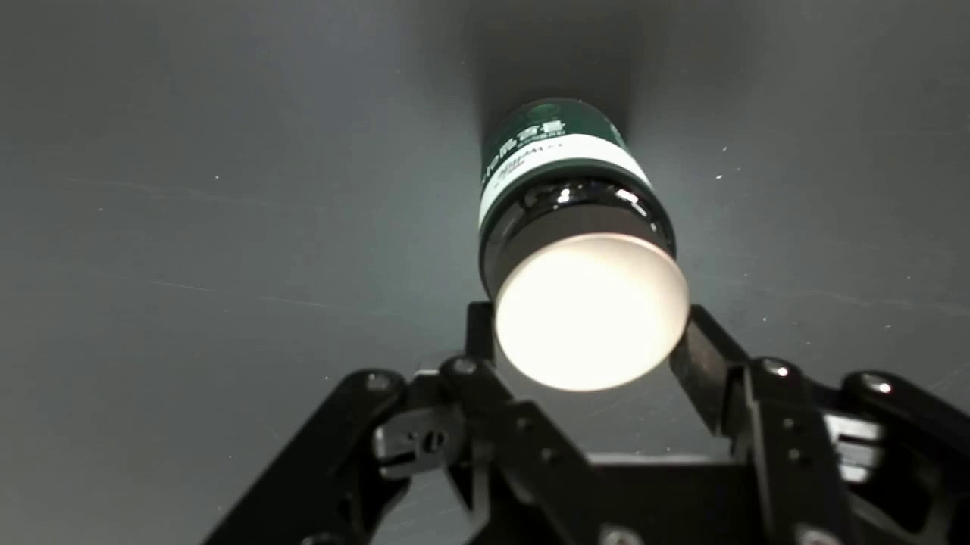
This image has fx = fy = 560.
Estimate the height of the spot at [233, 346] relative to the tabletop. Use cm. 0.0 cm
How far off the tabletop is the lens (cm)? 25.0 cm
